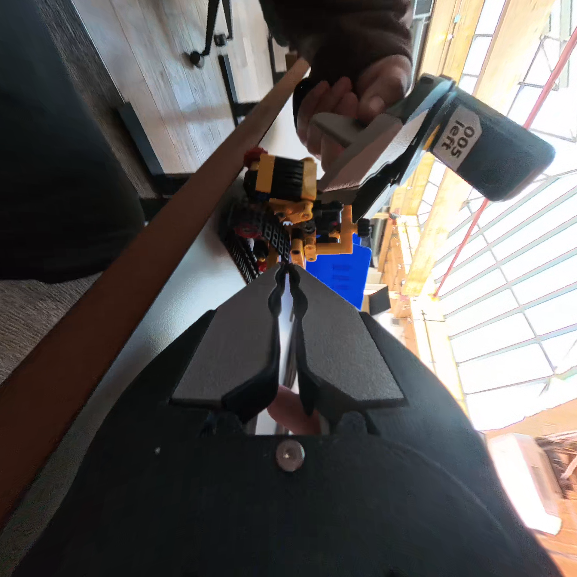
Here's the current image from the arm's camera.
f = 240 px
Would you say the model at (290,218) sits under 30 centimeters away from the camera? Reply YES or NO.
YES.
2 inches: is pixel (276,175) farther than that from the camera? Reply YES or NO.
YES.
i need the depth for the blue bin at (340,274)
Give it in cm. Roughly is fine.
38 centimeters.
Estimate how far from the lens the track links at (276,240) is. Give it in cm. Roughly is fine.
14 centimeters.
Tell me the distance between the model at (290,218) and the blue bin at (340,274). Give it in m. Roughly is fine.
0.26 meters.
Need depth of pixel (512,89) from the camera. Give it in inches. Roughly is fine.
146 inches.
